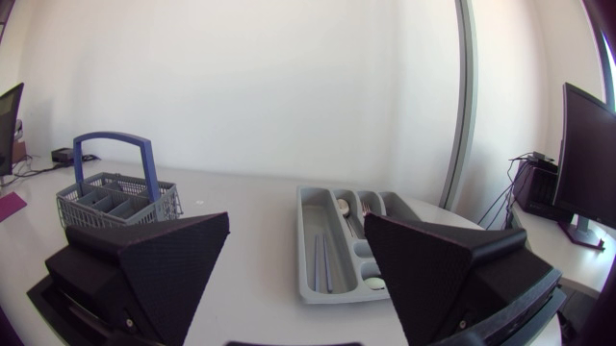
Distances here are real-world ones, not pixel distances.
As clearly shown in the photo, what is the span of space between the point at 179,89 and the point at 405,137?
0.92m

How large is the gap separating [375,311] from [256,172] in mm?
658

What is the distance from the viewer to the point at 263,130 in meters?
0.78

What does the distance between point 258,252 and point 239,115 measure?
1.759ft

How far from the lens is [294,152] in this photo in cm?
80.5

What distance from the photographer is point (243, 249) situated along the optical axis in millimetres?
378

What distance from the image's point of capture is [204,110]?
75.6 centimetres

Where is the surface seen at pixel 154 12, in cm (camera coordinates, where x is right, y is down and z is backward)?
(-63.7, -66.2, -63.1)

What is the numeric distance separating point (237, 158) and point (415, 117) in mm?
721

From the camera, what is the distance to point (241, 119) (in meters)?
0.77

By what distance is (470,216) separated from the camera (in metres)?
0.92

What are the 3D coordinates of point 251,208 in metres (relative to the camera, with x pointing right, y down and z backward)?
(-0.123, 0.119, -0.548)

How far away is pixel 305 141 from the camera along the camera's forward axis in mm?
798

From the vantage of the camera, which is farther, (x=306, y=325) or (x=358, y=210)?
(x=358, y=210)

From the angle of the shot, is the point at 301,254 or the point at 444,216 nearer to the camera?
the point at 301,254

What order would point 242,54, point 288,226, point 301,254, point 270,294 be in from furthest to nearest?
1. point 242,54
2. point 288,226
3. point 301,254
4. point 270,294

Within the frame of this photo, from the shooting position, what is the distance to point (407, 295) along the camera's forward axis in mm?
61
